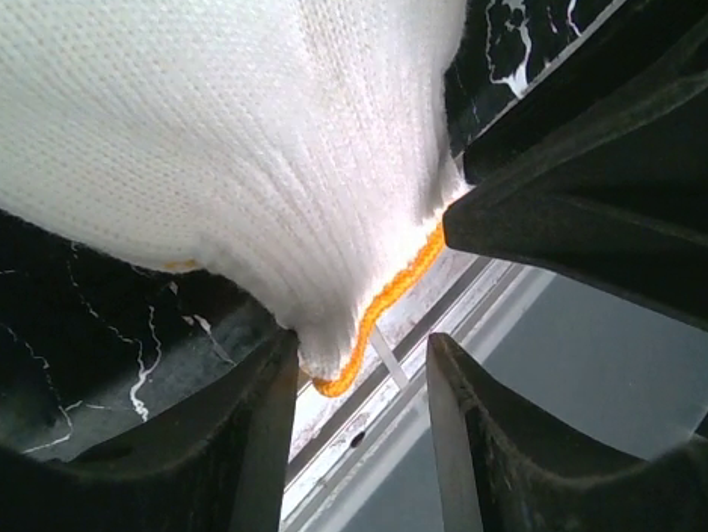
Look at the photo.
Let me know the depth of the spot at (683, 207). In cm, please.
Close to 12.3 centimetres.
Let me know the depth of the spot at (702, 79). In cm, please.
Close to 9.8 centimetres.
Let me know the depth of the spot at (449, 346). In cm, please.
Close to 13.0 centimetres.
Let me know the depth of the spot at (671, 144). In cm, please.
Close to 11.7 centimetres.
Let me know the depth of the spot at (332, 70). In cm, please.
Close to 13.4 centimetres.
